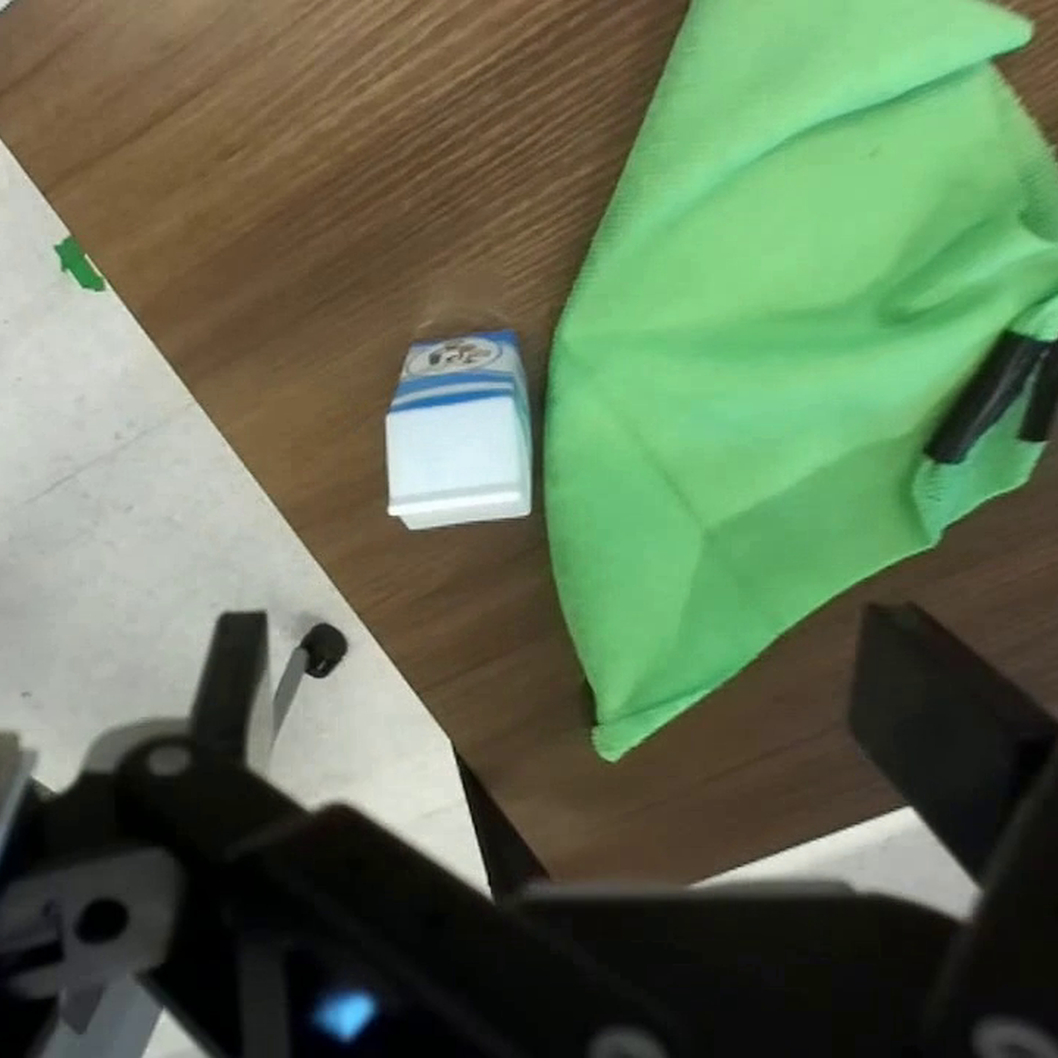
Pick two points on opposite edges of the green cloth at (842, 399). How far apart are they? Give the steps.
Real span: about 16.2 cm
Opposite edges: (573, 288), (1029, 476)
Span in the image = sqrt((1029 - 573)^2 + (476 - 288)^2) = 493 px
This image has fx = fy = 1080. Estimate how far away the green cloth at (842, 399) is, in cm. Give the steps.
Depth = focal length * real span / span in the image = 1080 * 16.2 / 493 = 35.5 cm
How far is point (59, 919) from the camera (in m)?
0.110
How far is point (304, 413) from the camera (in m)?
0.404
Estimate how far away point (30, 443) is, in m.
1.179
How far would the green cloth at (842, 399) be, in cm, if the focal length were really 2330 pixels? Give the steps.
Depth = focal length * real span / span in the image = 2330 * 16.2 / 493 = 76.6 cm
